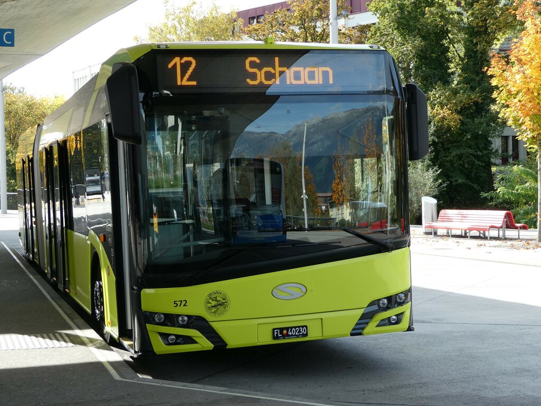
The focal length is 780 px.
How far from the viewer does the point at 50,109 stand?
192 feet

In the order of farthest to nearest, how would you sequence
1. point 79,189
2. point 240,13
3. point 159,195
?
1. point 240,13
2. point 79,189
3. point 159,195

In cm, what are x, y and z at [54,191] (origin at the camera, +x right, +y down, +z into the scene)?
(-344, -18, 1255)

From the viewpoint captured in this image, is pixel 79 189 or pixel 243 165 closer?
pixel 243 165

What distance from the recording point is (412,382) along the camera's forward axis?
22.6 feet

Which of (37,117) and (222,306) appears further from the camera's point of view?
(37,117)

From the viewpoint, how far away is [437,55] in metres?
39.4

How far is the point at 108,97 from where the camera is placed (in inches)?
253

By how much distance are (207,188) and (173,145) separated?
0.46m

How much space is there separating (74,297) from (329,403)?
583cm

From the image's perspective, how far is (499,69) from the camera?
21097mm

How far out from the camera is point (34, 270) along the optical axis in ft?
56.9

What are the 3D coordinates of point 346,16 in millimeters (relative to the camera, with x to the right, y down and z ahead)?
(3826, -9439, 39407)

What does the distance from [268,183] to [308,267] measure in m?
0.83

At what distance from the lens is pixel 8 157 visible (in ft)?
182

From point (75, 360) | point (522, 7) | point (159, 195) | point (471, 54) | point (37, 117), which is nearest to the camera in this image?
point (159, 195)

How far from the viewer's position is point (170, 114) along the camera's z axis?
6669mm

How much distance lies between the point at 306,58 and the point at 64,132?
5.32m

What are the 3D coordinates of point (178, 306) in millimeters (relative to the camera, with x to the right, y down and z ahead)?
(-781, 876, 6646)

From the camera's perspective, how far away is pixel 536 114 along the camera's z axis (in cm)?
2044

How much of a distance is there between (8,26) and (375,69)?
48.9ft

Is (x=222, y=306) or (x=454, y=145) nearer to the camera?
(x=222, y=306)

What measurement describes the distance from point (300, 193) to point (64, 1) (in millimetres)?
12633
